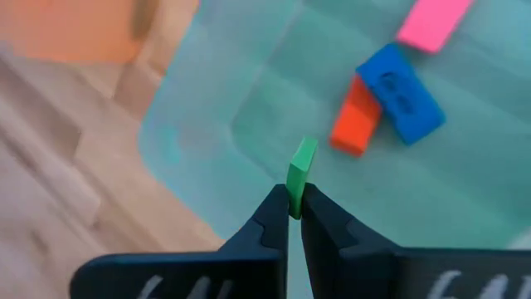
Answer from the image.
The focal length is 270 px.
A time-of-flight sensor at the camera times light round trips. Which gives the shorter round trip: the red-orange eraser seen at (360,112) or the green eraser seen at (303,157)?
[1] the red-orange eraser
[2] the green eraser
2
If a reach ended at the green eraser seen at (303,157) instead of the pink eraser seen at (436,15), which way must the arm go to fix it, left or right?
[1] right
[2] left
1
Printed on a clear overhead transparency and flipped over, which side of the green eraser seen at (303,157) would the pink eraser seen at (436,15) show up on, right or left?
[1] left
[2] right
1
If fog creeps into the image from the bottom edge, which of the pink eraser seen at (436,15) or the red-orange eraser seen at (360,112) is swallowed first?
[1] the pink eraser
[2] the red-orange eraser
2
